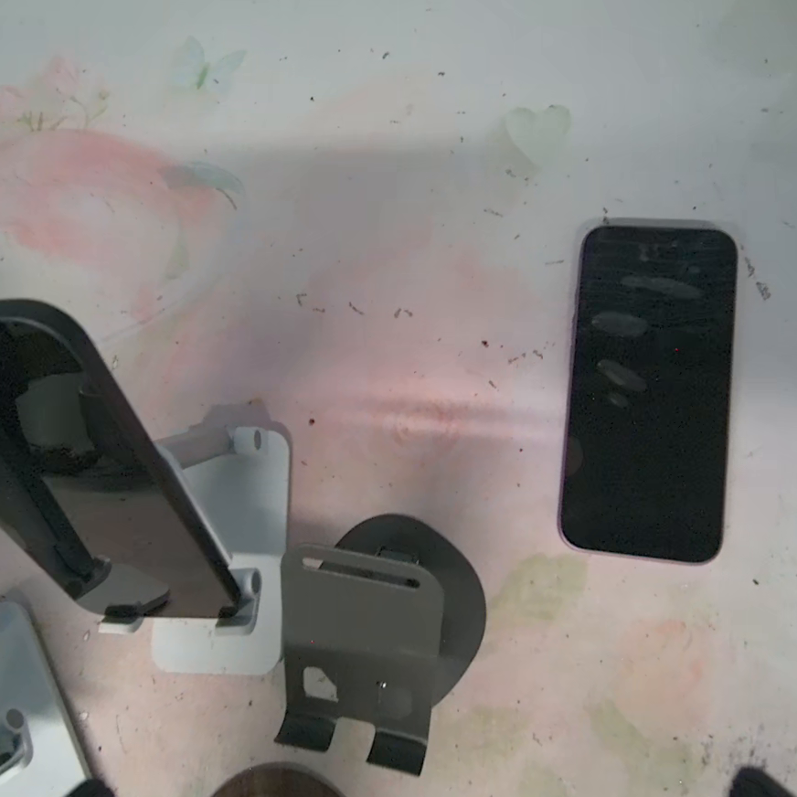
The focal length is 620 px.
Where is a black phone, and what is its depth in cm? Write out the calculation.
Pixel: (649, 387)
Endpoints: (639, 555), (659, 225)
Size in the image = sqrt((659 - 639)^2 + (555 - 225)^2) = 331 px
Actual size: about 14.7 cm
Distance = focal length * actual size / size in the image = 620 * 14.7 / 331 = 27.5 cm
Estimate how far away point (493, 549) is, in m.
0.293
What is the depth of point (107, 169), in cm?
35.9
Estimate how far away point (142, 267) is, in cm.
34.5
